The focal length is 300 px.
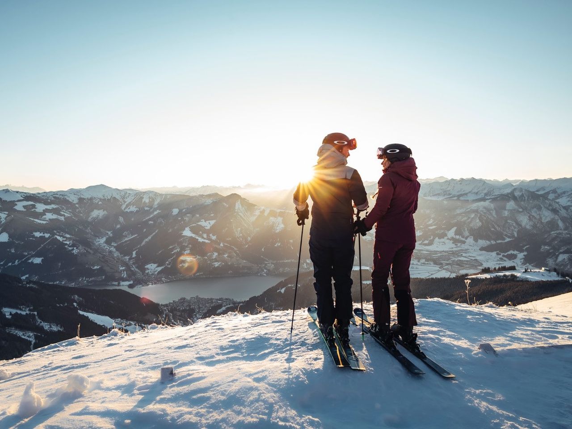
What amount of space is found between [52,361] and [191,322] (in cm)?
506

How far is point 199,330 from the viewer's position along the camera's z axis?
24.9 feet

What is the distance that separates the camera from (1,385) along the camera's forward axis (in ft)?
17.6

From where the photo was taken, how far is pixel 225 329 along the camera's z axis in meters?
7.31

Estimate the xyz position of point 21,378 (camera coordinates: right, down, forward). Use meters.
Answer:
(-4.96, 3.07, 5.66)

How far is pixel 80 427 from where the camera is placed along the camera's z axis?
282 centimetres

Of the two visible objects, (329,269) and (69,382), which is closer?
(69,382)

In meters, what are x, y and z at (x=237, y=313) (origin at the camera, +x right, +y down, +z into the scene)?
(-1.61, 3.29, 10.03)

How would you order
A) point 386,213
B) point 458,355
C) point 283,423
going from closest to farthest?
point 283,423, point 458,355, point 386,213

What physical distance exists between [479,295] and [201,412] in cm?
8770

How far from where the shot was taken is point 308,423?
115 inches

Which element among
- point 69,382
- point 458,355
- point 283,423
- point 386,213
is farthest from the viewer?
point 386,213

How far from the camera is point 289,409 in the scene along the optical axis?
125 inches

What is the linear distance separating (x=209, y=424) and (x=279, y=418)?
0.68 meters

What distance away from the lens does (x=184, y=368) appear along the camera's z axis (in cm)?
450

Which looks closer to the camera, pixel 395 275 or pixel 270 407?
pixel 270 407

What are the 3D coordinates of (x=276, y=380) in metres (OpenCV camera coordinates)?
(-0.11, 2.08, 3.79)

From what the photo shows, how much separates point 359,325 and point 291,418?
378 cm

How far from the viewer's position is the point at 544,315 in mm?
7887

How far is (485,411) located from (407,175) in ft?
12.2

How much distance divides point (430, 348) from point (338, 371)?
2.04 metres

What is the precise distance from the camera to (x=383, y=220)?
18.9ft

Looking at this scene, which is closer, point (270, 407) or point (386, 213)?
point (270, 407)
